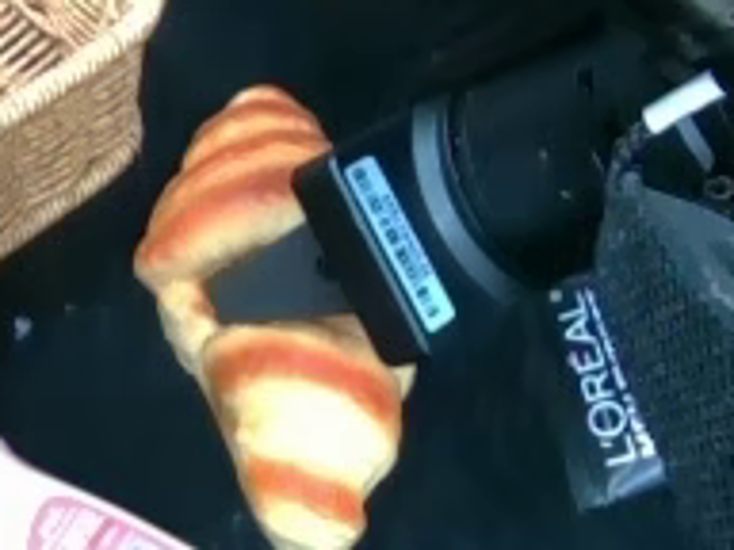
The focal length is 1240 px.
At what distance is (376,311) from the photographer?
292 millimetres

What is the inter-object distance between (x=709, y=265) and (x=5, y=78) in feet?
1.068

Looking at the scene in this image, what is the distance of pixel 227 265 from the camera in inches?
13.61

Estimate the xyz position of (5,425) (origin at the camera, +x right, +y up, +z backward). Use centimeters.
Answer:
(-10.2, -4.3, -34.1)

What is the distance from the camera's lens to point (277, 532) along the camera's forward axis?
334mm

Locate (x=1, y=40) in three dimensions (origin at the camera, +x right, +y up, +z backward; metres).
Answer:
(-0.123, 0.080, -0.405)

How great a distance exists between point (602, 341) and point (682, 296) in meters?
0.277

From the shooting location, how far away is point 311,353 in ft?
1.091

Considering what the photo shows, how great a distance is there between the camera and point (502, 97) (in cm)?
28.6

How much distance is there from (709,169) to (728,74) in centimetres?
1.9

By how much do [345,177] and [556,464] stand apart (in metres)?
0.131

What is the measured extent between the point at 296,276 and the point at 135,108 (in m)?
0.092

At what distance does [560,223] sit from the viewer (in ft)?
0.928

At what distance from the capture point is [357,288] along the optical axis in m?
0.292

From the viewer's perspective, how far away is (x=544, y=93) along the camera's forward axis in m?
0.279

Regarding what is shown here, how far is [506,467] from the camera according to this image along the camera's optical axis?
1.220ft

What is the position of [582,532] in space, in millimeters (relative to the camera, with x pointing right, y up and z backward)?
(56, -71, -366)
